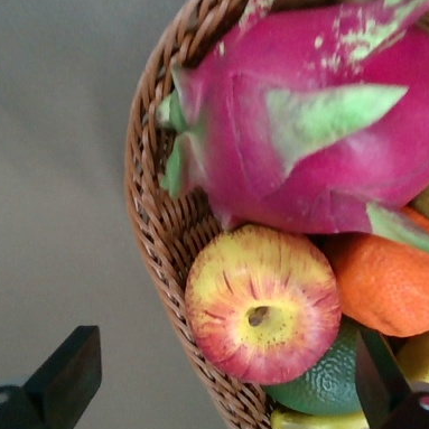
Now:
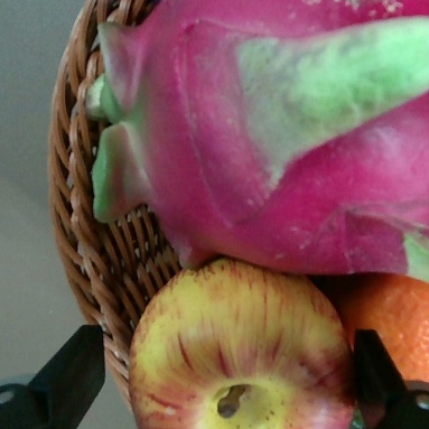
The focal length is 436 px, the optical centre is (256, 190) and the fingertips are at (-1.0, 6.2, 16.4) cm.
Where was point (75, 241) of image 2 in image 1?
[141, 213]
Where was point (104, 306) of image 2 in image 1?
[163, 258]
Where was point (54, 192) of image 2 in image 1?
[128, 177]
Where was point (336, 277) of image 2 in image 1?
[327, 235]
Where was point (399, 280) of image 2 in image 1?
[371, 240]
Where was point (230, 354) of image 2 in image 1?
[257, 284]
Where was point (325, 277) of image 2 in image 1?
[319, 235]
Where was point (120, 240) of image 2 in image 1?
[173, 213]
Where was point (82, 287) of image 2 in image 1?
[146, 245]
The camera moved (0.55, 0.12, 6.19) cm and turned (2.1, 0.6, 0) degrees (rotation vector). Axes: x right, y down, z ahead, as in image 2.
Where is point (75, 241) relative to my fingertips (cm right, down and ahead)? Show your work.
Match in image 1: (141, 213)
Lens distortion: small
With the camera's turn undone = (141, 213) rotated by (-2.1, -0.6, 0) degrees = (136, 229)
Shift in x = 136 - 75 = 61 px
Pixels from centre = 136 - 256 = -120 px
Depth = (focal length * move right - pixels from centre * move ahead) / shift = (436 * 0.55 - (-120) * 6.19) / 61 = (239.8 - (-742.8)) / 61 = 982.6 / 61 = 16.1 cm
Right of the camera = (x - centre x) * depth / focal length = (75 - 256) * 16.1 / 436 = -6.7 cm
Down from the camera = (y - centre y) * depth / focal length = (241 - 190) * 16.1 / 436 = 1.9 cm
From the fingertips = (right, down, depth) - fingertips = (-6.7, 1.9, 16.1) - (-1.0, 6.2, 16.4) = (-5.7, -4.3, -0.3) cm
Is that point where the fingertips would close? no
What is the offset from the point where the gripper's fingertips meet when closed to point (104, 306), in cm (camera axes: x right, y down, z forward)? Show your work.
Match in image 1: (163, 258)
Lens distortion: small
With the camera's turn undone = (163, 258) rotated by (-2.1, -0.6, 0) degrees = (158, 275)
Shift in x = 158 - 104 = 54 px
Pixels from centre = 158 - 256 = -98 px
Depth = (focal length * move right - pixels from centre * move ahead) / shift = (436 * 0.55 - (-98) * 6.19) / 54 = (239.8 - (-606.62)) / 54 = 846.42 / 54 = 15.7 cm
Right of the camera = (x - centre x) * depth / focal length = (104 - 256) * 15.7 / 436 = -5.5 cm
Down from the camera = (y - centre y) * depth / focal length = (306 - 190) * 15.7 / 436 = 4.2 cm
From the fingertips = (right, down, depth) - fingertips = (-5.5, 4.2, 15.7) - (-1.0, 6.2, 16.4) = (-4.5, -2.0, -0.7) cm
Is that point where the fingertips would close? no
